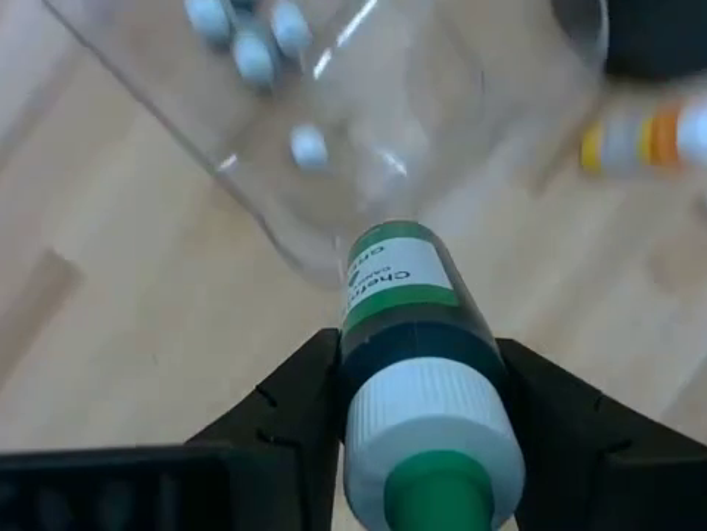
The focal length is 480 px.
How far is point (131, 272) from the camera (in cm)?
28.2
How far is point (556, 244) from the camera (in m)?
0.315
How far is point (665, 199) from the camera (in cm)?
32.1
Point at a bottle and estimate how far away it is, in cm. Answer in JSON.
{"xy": [703, 132], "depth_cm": 21.8}
